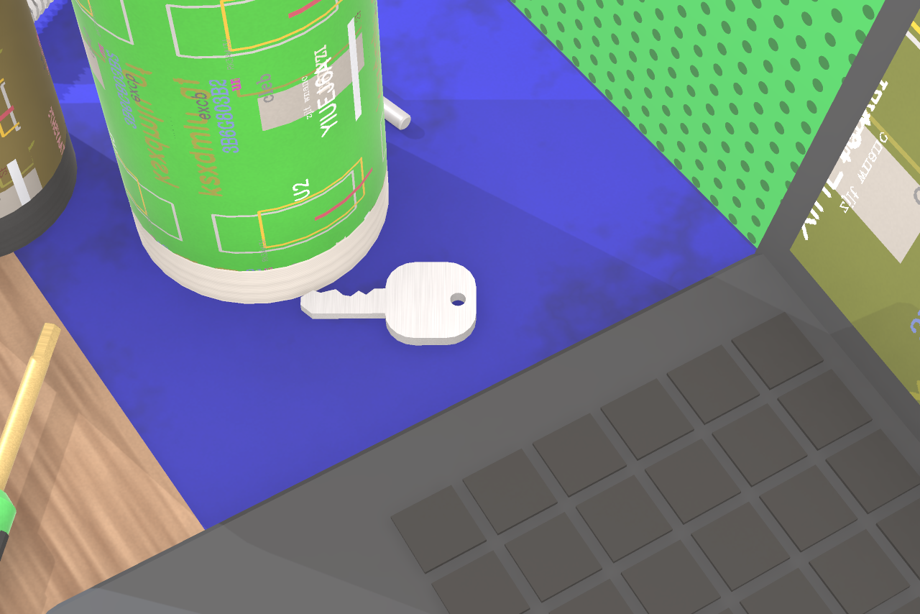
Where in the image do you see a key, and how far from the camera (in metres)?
[410, 303], 0.419 metres

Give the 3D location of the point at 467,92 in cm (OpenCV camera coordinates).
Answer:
(0.2, -6.0, 46.2)

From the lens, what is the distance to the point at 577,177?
44.5cm

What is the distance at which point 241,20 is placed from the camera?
336 millimetres

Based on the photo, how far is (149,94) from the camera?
1.177 ft

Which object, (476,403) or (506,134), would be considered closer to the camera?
(476,403)

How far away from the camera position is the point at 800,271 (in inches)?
15.95

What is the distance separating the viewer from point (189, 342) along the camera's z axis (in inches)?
16.41

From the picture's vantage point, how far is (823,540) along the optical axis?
372mm

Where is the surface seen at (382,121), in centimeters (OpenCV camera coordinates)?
(-1.9, -4.6, 40.9)

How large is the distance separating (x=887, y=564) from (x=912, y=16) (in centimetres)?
12.1

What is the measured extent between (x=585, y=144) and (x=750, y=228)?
468 millimetres

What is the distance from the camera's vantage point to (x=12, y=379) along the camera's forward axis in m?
0.410

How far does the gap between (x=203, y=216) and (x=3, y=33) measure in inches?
2.45

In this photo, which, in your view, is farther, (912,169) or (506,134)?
(506,134)

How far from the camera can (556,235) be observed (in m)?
0.435

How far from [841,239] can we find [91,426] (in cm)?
18.7

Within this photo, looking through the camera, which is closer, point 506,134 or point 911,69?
point 911,69
